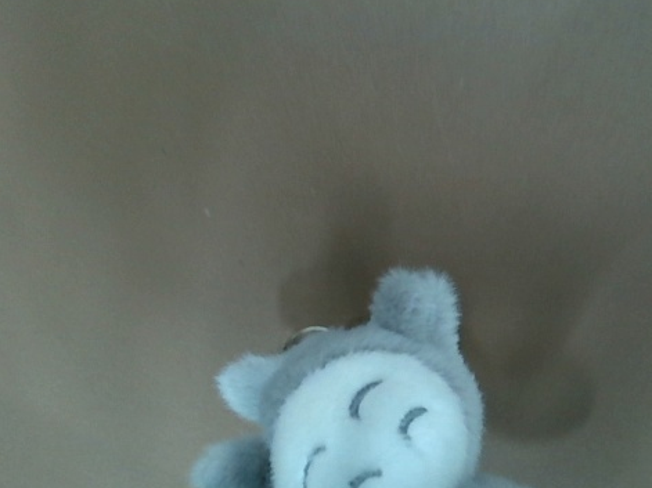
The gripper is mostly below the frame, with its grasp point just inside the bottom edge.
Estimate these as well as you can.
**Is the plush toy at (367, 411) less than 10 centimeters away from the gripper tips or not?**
Yes.

